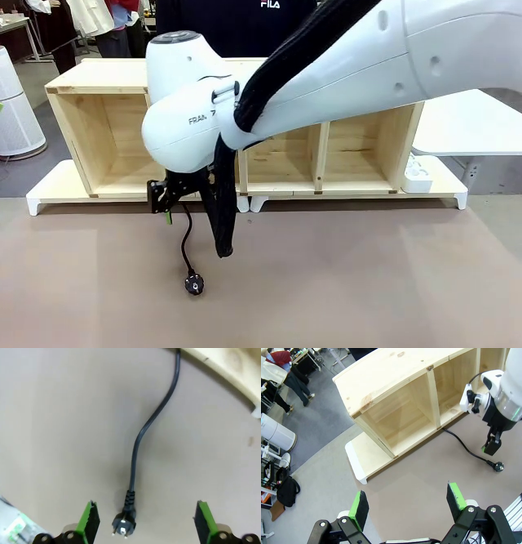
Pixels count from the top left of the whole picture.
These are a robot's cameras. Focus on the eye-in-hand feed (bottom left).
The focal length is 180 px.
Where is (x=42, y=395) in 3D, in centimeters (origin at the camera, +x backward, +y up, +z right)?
(-26.2, 8.4, -14.6)

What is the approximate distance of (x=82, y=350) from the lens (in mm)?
241

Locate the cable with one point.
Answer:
(134, 457)

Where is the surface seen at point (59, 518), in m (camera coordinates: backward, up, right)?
(-0.300, -0.134, -0.136)

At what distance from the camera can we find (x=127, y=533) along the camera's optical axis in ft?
0.821

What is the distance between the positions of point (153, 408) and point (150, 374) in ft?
0.159

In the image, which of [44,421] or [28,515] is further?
[28,515]

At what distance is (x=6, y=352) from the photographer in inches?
10.03

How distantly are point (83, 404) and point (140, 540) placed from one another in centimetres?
25.0

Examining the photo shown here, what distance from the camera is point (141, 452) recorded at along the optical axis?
0.850ft

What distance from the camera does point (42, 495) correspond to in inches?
11.61

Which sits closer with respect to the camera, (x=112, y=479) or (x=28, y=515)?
(x=112, y=479)

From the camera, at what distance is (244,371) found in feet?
0.518

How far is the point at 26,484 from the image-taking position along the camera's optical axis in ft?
0.970

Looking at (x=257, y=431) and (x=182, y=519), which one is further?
(x=182, y=519)

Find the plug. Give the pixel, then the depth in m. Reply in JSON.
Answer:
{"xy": [123, 522], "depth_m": 0.248}

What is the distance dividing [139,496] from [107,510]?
0.061 m

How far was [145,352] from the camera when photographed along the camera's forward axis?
23.1cm

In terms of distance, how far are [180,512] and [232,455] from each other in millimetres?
125
